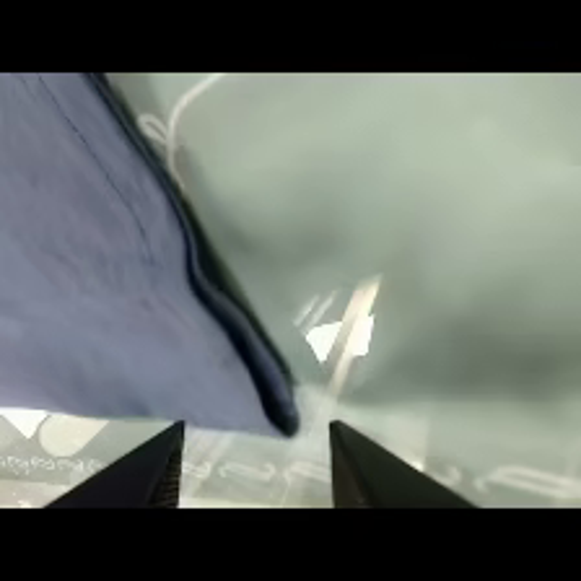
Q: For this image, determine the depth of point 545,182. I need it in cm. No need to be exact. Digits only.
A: 11
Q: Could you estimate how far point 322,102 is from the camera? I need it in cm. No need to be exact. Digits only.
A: 12
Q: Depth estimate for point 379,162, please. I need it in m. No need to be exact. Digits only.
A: 0.13
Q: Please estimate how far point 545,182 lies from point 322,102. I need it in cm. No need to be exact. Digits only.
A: 5
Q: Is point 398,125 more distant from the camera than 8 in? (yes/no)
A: no
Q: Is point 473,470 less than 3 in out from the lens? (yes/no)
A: no
